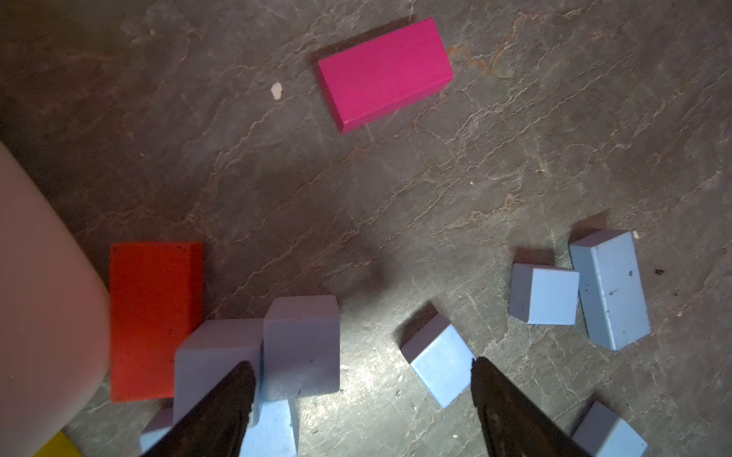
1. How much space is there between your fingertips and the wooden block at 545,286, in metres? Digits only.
0.109
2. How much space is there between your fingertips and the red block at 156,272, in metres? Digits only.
0.091
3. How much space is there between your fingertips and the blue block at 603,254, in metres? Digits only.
0.148
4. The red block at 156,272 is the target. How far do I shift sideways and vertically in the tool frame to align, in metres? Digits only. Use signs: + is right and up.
-0.084, 0.025
